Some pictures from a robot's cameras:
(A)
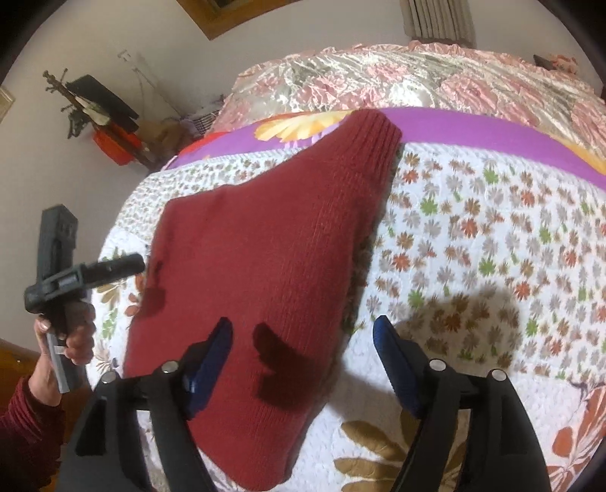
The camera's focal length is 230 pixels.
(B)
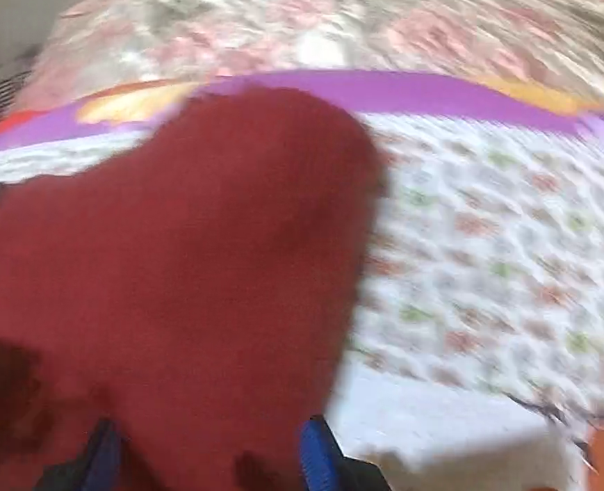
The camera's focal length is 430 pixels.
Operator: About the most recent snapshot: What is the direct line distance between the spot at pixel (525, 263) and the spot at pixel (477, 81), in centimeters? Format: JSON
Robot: {"result_cm": 13.8}
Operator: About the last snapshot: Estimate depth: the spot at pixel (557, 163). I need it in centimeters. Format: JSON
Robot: {"result_cm": 22.2}
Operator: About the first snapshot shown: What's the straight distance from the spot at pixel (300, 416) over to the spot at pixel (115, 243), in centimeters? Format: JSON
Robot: {"result_cm": 44.7}
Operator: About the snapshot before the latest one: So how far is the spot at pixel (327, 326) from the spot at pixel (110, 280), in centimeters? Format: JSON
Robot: {"result_cm": 24.0}
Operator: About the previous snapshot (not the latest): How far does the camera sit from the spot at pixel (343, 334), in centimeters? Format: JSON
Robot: {"result_cm": 13.7}
